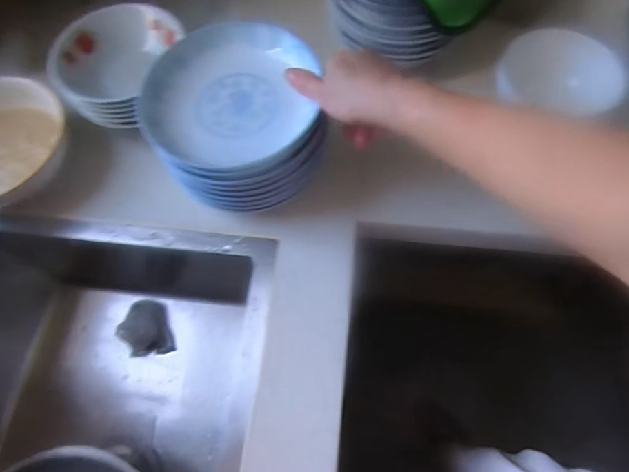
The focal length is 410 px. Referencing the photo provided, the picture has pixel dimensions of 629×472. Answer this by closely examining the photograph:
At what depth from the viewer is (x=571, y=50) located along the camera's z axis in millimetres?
470

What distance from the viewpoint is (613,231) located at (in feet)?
0.706

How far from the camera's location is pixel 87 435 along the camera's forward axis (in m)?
0.562

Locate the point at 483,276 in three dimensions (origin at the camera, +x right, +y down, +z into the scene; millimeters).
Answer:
(379, 91, 919)

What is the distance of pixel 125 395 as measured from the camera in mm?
586

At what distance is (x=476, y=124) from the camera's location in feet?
0.887

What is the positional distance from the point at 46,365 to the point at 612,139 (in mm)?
706

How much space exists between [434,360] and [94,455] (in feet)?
2.363

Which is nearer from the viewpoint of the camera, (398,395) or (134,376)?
(134,376)

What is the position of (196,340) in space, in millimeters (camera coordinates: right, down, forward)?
(-174, 153, 600)

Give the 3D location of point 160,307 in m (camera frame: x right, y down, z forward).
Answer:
(-0.233, 0.108, 0.618)

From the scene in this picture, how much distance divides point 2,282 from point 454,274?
2.764 feet

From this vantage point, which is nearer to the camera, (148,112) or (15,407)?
(148,112)

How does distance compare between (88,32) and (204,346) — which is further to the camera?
(204,346)

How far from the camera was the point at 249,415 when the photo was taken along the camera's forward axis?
394 mm

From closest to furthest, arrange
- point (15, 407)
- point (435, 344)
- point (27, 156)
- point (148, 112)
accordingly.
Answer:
point (148, 112)
point (27, 156)
point (15, 407)
point (435, 344)

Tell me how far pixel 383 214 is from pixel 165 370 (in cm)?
39.2

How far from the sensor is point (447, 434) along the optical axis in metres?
0.924

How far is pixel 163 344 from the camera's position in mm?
605

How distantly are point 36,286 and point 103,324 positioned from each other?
12.6 centimetres

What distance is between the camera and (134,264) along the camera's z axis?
25.22 inches

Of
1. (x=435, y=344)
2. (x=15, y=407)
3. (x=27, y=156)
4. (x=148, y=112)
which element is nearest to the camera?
(x=148, y=112)

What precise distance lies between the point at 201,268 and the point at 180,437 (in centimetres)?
23.4
